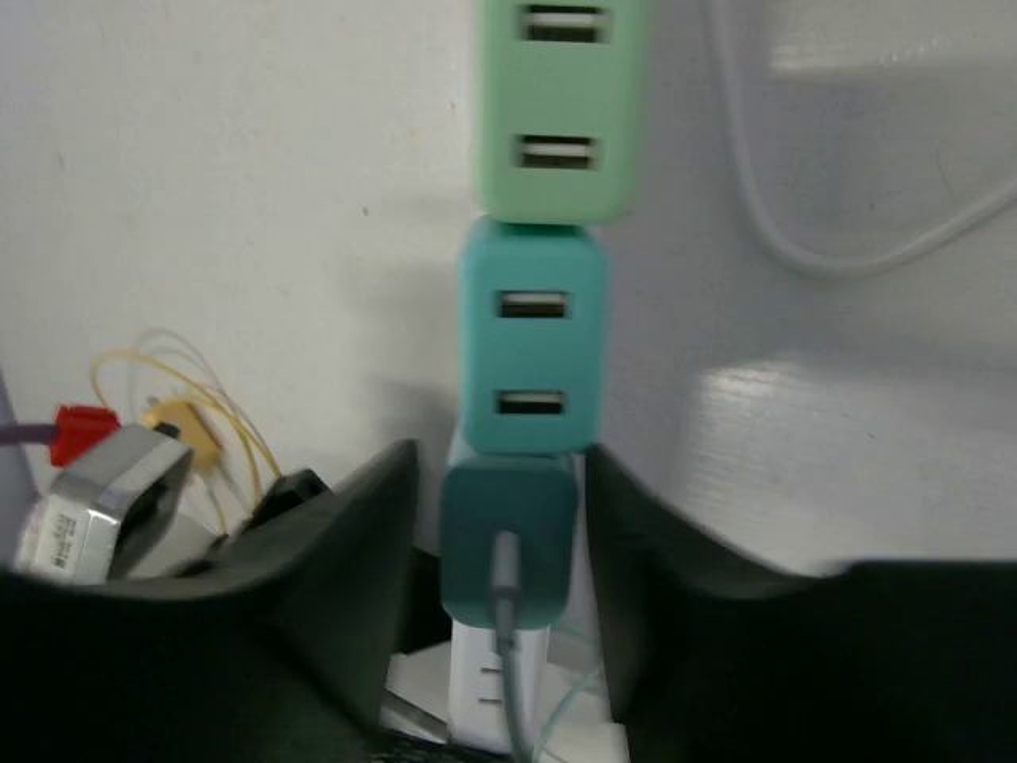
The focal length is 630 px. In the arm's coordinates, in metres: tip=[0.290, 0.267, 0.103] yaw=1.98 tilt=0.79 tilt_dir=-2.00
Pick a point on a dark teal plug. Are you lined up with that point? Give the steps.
Dark teal plug: at (507, 501)
Going straight down, the gripper lands at: (652, 362)
Error right in the image ≈ 0.020 m (measured parallel to the ground, though from here the point appears left of the landing spot)
Error up in the image ≈ 0.006 m (measured parallel to the ground, though from here the point appears below the landing spot)
Image right, in the arm's axes = (cos(yaw), sin(yaw)) = (cos(1.98), sin(1.98)) = (-0.398, 0.917)
Image up, in the arm's axes = (-sin(yaw), cos(yaw)) = (-0.917, -0.398)
Move = error right × image right + error up × image up = 0.020 × (-0.398, 0.917) + 0.006 × (-0.917, -0.398) = (-0.013, 0.016) m
New position = tip + move = (0.290, 0.267) + (-0.013, 0.016) = (0.277, 0.283) m
Distance to move = √((-0.013)² + 0.016²) = 0.021 m
Lined up (within 0.02 m)? 0.021 ≥ 0.02, so no
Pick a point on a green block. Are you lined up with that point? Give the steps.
Green block: at (556, 96)
Going straight down, the gripper lands at: (652, 362)
Error right in the image ≈ 0.027 m (measured parallel to the ground, though from here the point appears left of the landing spot)
Error up in the image ≈ 0.075 m
Image right, in the arm's axes = (cos(yaw), sin(yaw)) = (cos(1.98), sin(1.98)) = (-0.398, 0.917)
Image up, in the arm's axes = (-sin(yaw), cos(yaw)) = (-0.917, -0.398)
Move = error right × image right + error up × image up = 0.027 × (-0.398, 0.917) + 0.075 × (-0.917, -0.398) = (-0.080, -0.005) m
New position = tip + move = (0.290, 0.267) + (-0.080, -0.005) = (0.210, 0.262) m
Distance to move = √((-0.080)² + (-0.005)²) = 0.080 m
Lined up (within 0.02 m)? 0.080 ≥ 0.02, so no
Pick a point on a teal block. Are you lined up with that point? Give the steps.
Teal block: at (533, 334)
Going straight down, the gripper lands at: (652, 362)
Error right in the image ≈ 0.024 m (measured parallel to the ground, though from here the point appears left of the landing spot)
Error up in the image ≈ 0.038 m
Image right, in the arm's axes = (cos(yaw), sin(yaw)) = (cos(1.98), sin(1.98)) = (-0.398, 0.917)
Image up, in the arm's axes = (-sin(yaw), cos(yaw)) = (-0.917, -0.398)
Move = error right × image right + error up × image up = 0.024 × (-0.398, 0.917) + 0.038 × (-0.917, -0.398) = (-0.044, 0.007) m
New position = tip + move = (0.290, 0.267) + (-0.044, 0.007) = (0.246, 0.274) m
Distance to move = √((-0.044)² + 0.007²) = 0.045 m
Lined up (within 0.02 m)? 0.045 ≥ 0.02, so no
